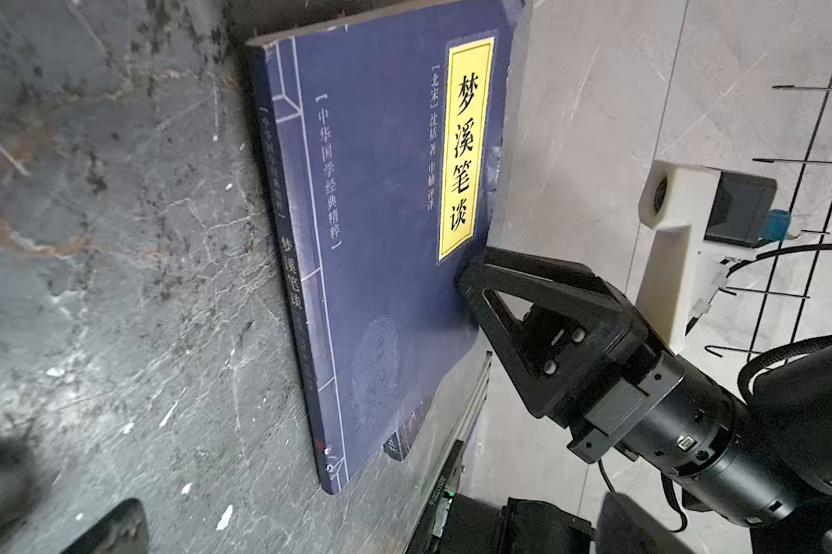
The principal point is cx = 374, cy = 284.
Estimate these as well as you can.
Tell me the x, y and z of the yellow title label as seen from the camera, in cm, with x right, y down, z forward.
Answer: (3.8, -8.1, 18.5)
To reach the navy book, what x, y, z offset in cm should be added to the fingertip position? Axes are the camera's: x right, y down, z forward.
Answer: (0.2, -10.6, 5.7)
